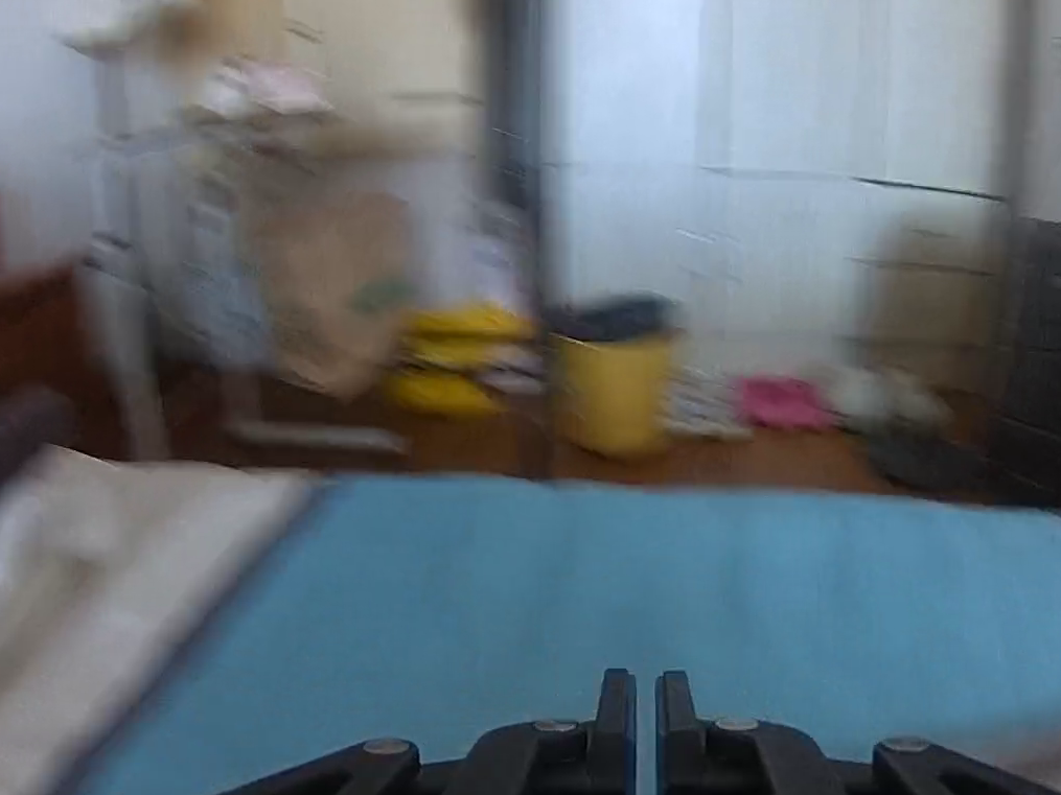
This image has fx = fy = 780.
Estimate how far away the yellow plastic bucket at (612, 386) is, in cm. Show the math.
True span ≈ 20.6 cm
Edge pixels: (557, 397), (663, 396)
Span in pixels = √((663 - 557)² + (397 - 396)²) = 106 px
Depth = focal length · true span / span in pixels = 780 · 20.6 / 106 = 151.6 cm
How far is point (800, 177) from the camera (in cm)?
162.0
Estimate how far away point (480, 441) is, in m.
1.61
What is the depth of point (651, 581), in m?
0.43
